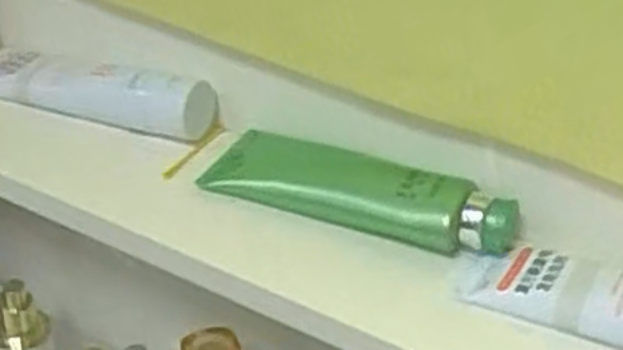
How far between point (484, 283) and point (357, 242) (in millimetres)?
65

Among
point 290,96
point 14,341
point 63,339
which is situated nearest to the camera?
point 290,96

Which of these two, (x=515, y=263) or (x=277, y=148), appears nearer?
(x=515, y=263)

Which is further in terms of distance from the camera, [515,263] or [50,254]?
[50,254]

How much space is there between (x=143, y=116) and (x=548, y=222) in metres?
0.22

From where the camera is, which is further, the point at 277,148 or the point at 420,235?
the point at 277,148

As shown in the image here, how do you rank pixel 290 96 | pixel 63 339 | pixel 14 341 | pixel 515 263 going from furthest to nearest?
pixel 63 339 → pixel 14 341 → pixel 290 96 → pixel 515 263

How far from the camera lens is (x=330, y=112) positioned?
1.563ft

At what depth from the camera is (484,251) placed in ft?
1.43

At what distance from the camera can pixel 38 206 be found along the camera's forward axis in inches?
18.35

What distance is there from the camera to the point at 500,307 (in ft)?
1.33

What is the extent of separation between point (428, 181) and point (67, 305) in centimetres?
38.4

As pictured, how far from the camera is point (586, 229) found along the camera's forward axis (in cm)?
45.3

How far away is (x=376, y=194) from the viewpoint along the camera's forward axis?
0.45 meters

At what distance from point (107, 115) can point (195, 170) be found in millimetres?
73

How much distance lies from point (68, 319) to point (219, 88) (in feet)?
1.03

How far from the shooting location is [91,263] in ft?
2.19

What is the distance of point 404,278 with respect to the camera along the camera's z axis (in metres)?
0.43

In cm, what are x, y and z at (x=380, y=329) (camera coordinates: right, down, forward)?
(3.1, 7.0, 41.4)

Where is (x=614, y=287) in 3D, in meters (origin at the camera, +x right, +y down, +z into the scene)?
(0.129, 0.048, 0.390)

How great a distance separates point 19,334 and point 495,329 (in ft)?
1.24

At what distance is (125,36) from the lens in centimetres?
53.0

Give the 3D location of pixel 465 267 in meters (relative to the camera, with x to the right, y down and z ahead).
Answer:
(0.072, 0.044, 0.430)
